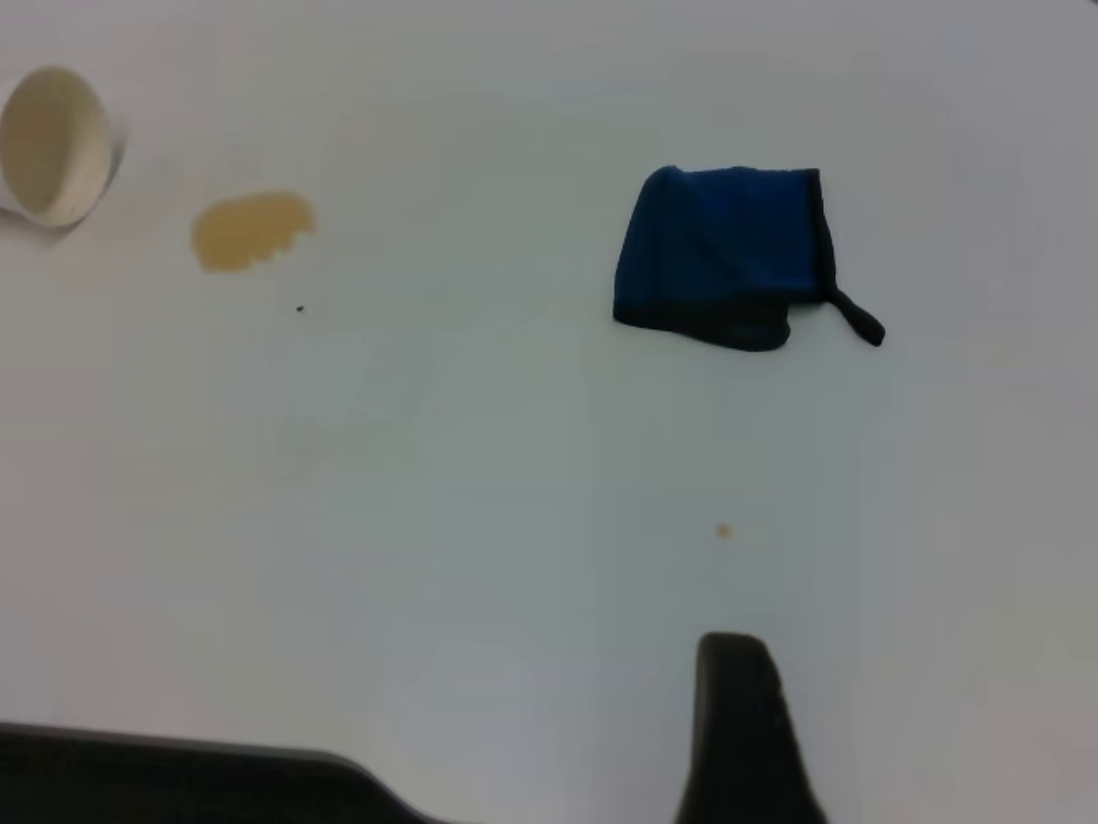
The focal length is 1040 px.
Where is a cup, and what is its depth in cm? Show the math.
Pixel: (55, 127)
Opposite edges: (56, 67), (56, 225)
Apparent size = 225 - 67 = 158 px
Actual size ~ 9.0 cm
Depth = focal length * actual size / apparent size = 1040 * 9.0 / 158 = 59.2 cm
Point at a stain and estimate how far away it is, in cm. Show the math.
Pixel: (237, 232)
Opposite edges: (196, 251), (305, 201)
Apparent size = sqrt((305 - 196)**2 + (251 - 201)**2) = 120 px
Actual size ~ 7.1 cm
Depth = focal length * actual size / apparent size = 1040 * 7.1 / 120 = 61.5 cm
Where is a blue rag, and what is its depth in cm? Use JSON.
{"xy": [726, 248], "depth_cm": 60.1}
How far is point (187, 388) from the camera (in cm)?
56.1
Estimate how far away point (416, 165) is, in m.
0.65
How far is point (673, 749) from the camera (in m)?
0.46
